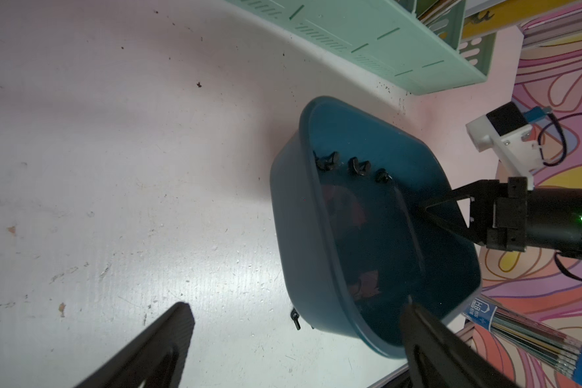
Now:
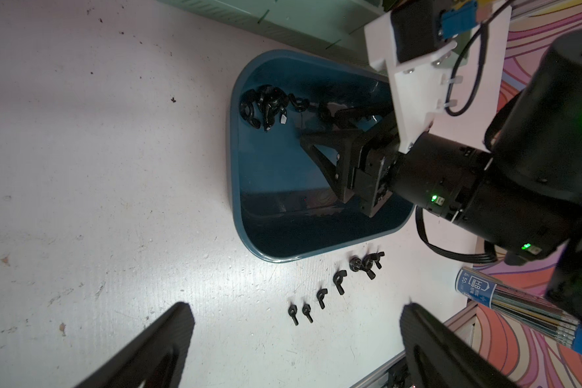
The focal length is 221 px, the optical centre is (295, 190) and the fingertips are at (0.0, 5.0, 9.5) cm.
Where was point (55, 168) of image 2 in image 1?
[74, 140]
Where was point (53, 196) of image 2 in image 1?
[69, 169]
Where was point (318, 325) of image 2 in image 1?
[319, 333]
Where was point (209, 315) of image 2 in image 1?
[211, 310]
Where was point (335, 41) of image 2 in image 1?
[362, 45]
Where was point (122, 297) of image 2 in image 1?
[126, 281]
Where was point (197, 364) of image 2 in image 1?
[195, 362]
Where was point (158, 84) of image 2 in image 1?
[186, 67]
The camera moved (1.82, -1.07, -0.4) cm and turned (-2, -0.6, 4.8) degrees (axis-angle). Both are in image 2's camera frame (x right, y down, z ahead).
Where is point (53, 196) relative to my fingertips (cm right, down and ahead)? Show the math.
In image 1: (69, 169)
Lens distortion: small
Corrected for the turn = (69, 169) rotated by (2, 0.6, -4.8) degrees = (72, 180)
Parallax in x = 72 - 53 = 19 px
Pixels from centre = 72 - 295 = -223 px
Depth = (focal length × move right - pixels from centre × move ahead) / parallax = (221 × 1.82 - (-223) × (-0.4)) / 19 = (402.22 - 89.2) / 19 = 313.02 / 19 = 16.5 cm
Right of the camera = (x - centre x) × depth / focal length = (53 - 295) × 16.5 / 221 = -18.1 cm
Down from the camera = (y - centre y) × depth / focal length = (196 - 190) × 16.5 / 221 = 0.4 cm
From the fingertips = (right, down, depth) - fingertips = (-18.1, 0.4, 16.5) - (0.0, 5.0, 9.5) = (-18.1, -4.6, 7.0) cm
Would closing now pinch that exact spot? no
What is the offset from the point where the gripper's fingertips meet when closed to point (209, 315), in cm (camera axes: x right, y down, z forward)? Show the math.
In image 1: (211, 310)
Lens distortion: small
Corrected for the turn = (211, 310) rotated by (2, 0.6, -4.8) degrees = (225, 306)
Parallax in x = 225 - 209 = 16 px
Pixels from centre = 225 - 295 = -70 px
Depth = (focal length × move right - pixels from centre × move ahead) / parallax = (221 × 1.82 - (-70) × (-0.4)) / 16 = (402.22 - 28) / 16 = 374.22 / 16 = 23.4 cm
Right of the camera ≈ -9.2 cm
Down from the camera ≈ 12.4 cm
From the fingertips = (right, down, depth) - fingertips = (-9.2, 12.4, 23.4) - (0.0, 5.0, 9.5) = (-9.2, 7.4, 13.9) cm
Would closing now pinch that exact spot? no
